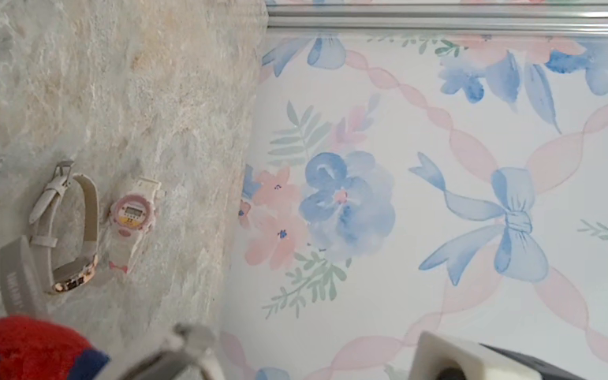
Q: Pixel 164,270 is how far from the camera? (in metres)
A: 0.488 metres.
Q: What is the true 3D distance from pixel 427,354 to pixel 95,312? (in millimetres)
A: The distance is about 260 millimetres.
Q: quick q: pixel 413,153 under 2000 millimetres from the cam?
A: yes
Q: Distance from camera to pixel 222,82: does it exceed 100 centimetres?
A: no
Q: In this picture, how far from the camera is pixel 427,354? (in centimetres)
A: It's 18.7 centimetres away.
